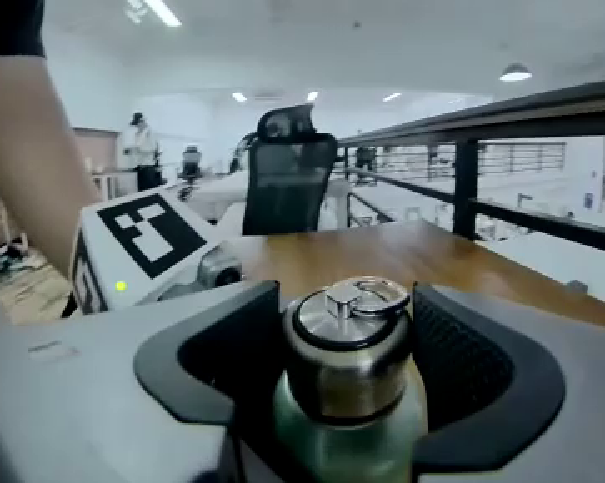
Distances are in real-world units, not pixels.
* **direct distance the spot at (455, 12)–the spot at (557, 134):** 412.2cm
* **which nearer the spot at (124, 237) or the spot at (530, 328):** The spot at (530, 328)
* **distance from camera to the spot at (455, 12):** 221.6cm
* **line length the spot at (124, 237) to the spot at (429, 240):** 50.6cm
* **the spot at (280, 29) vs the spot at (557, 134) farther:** The spot at (280, 29)
